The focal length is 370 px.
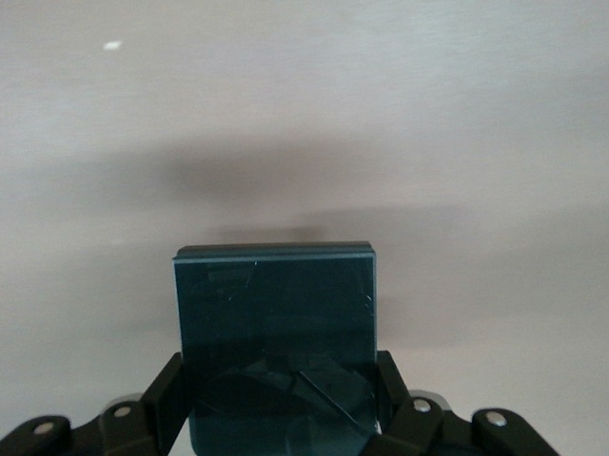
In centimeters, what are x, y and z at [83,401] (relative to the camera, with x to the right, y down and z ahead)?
(-14.1, 10.8, 23.0)

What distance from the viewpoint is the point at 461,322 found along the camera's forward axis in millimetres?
205

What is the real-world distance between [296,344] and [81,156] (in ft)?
0.469

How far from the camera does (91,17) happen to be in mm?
162

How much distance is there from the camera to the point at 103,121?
0.176 meters

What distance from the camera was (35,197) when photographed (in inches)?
7.42

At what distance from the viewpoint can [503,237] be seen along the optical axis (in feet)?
0.620

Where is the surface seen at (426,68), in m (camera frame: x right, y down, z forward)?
(0.054, -0.073, 0.165)

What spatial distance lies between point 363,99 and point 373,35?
0.027m

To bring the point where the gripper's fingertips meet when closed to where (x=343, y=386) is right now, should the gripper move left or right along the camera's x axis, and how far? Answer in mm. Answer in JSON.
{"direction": "right", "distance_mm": 24}

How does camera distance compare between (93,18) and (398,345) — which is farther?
(398,345)

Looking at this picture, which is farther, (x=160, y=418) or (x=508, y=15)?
(x=508, y=15)

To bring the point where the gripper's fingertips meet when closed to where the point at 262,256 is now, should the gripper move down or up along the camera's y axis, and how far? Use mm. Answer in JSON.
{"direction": "up", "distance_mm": 51}

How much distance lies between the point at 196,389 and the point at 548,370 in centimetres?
20.0

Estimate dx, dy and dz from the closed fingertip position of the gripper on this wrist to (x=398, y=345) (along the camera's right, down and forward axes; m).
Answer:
(0.063, 0.007, 0.047)

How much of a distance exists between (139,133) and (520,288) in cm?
21.3

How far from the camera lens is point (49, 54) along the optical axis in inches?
6.58

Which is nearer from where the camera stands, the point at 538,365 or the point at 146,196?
the point at 146,196

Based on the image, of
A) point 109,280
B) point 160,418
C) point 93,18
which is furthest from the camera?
point 109,280

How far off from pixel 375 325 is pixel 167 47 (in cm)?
15.0

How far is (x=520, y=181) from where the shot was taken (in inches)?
7.10

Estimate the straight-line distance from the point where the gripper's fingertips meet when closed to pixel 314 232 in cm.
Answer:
6.6

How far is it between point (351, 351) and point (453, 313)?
0.324 ft

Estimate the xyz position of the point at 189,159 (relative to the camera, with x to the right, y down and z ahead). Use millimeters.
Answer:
(-58, -35, 181)

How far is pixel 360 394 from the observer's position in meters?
0.131

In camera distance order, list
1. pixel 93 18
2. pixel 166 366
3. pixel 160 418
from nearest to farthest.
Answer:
pixel 160 418 < pixel 166 366 < pixel 93 18

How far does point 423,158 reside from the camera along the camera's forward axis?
0.584ft
